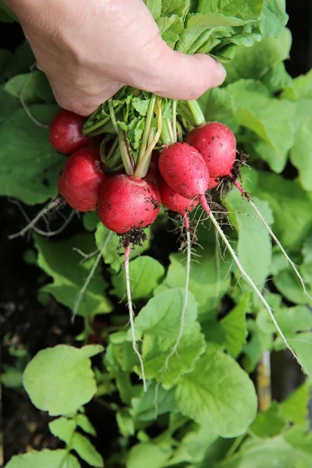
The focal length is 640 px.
Question: Determine whether the point at (14, 240) is located at a distance greater than 7 in from the camera.
A. No B. Yes
Answer: B. Yes

Question: depth from camera for the red radish seen at (128, 203)
A. 22 in B. 12 in C. 3 in D. 6 in
Answer: B. 12 in

Question: Say the depth of the radish root seen at (182, 314).
A. 21 in B. 13 in C. 8 in D. 34 in
Answer: B. 13 in

Question: Tell me the distance between the camera and the bunch of radishes seen at (148, 189).
A. 12 in B. 19 in
Answer: A. 12 in

Question: In three-dimensional space, how far apart are the green radish leaf seen at (167, 335) and the bunch of radishes seen at (148, 189)?
A. 4 in B. 2 in C. 6 in
Answer: A. 4 in

Question: How far off is the green radish leaf seen at (167, 335) from whoever took this picture?
A. 41 in B. 24 in C. 14 in D. 71 in
Answer: C. 14 in

Question: Tell me whether the point at (242, 137) is closer to the camera than the round red root vegetable seen at (82, 179).
A. No B. Yes
Answer: A. No

